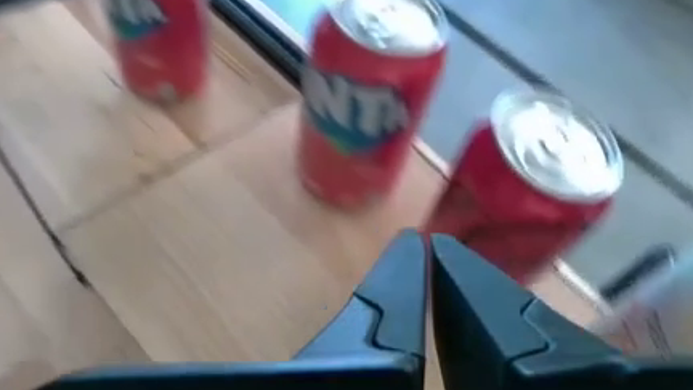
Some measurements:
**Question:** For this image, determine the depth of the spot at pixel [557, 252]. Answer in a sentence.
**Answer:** From the viewpoint of this photo, the spot at pixel [557, 252] is 21.3 cm away.

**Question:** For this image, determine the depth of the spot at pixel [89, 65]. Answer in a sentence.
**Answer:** From the viewpoint of this photo, the spot at pixel [89, 65] is 40.9 cm away.

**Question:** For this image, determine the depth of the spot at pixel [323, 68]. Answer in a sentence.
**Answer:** From the viewpoint of this photo, the spot at pixel [323, 68] is 23.3 cm away.

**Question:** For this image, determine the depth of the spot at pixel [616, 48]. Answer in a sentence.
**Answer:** From the viewpoint of this photo, the spot at pixel [616, 48] is 206.8 cm away.

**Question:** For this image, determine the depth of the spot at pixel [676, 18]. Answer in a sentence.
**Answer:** From the viewpoint of this photo, the spot at pixel [676, 18] is 228.3 cm away.

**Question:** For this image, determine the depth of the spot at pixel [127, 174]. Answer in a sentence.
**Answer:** From the viewpoint of this photo, the spot at pixel [127, 174] is 36.2 cm away.

